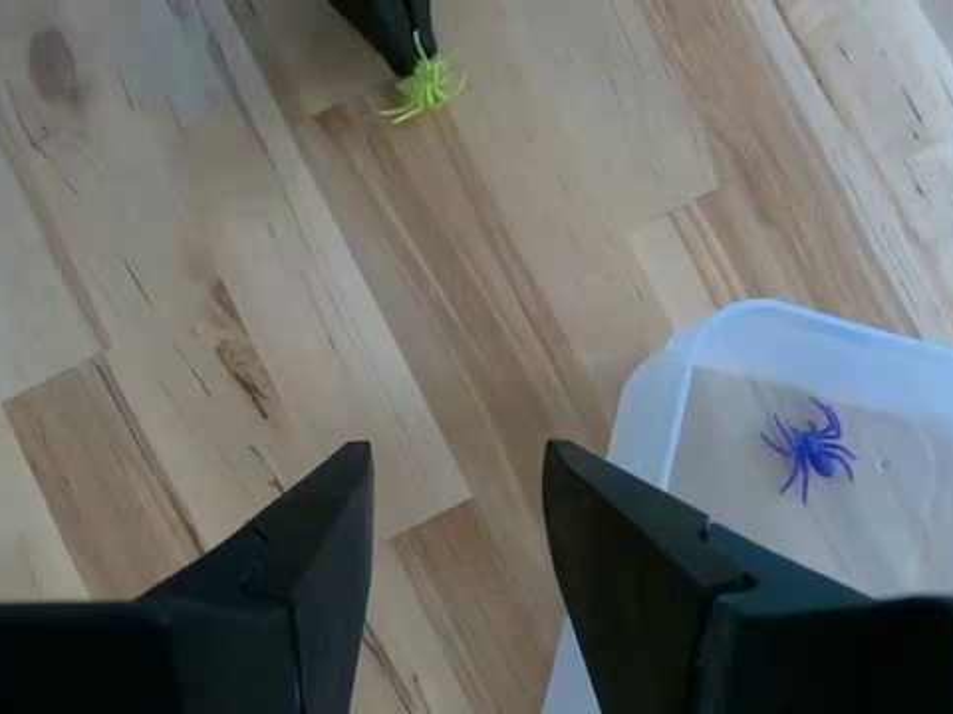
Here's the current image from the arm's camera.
In the gripper's frame, the yellow-green plastic spider at (x=423, y=88) sits relative to its pointing line, up or down, at 0.06 m up.
Centering the tool tip on the purple spider at (x=816, y=453) calls for a sideways translation of 0.13 m right.
The along-axis distance from the fingertips to the purple spider at (x=816, y=453) works out to 0.10 m.
The remaining forward travel before the fingers are even with the yellow-green plastic spider at (x=423, y=88) is 0.15 m.
